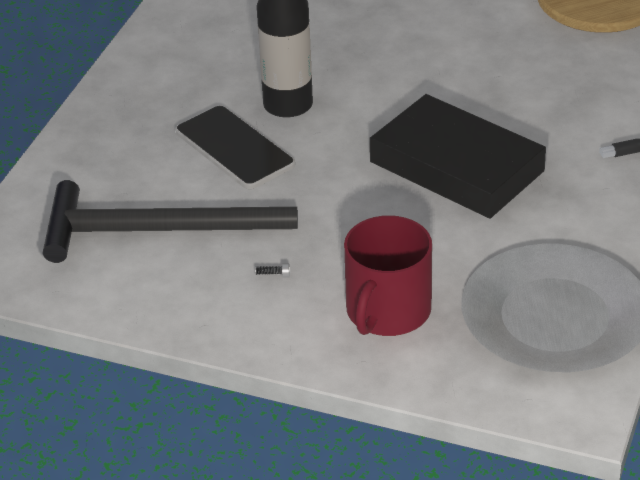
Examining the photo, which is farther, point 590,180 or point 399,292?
point 590,180

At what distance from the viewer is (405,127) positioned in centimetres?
200.0

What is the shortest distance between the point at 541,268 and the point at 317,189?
0.282m

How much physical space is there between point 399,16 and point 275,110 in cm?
25.7

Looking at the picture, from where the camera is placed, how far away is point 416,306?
178.0cm

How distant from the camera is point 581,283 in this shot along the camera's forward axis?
183.8cm

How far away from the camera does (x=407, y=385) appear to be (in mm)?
1740

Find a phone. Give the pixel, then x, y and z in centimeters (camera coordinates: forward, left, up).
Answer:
[235,147], at (202.8, 9.8, 10.7)

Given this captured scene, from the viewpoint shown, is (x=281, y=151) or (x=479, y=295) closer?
(x=479, y=295)

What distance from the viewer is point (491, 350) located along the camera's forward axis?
68.90 inches

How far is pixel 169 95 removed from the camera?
2.124m

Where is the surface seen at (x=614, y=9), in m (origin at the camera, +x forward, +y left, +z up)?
(2.208, -0.371, 0.290)

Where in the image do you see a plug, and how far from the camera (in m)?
[621,148], 1.995 m

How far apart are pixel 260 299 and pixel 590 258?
351 millimetres

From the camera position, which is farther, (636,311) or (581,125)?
(581,125)

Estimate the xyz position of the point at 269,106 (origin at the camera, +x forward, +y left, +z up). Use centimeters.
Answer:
(208.3, 6.0, 15.9)

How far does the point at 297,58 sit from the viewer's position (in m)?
2.032

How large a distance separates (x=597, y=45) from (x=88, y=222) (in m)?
0.687

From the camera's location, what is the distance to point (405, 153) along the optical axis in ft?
6.442
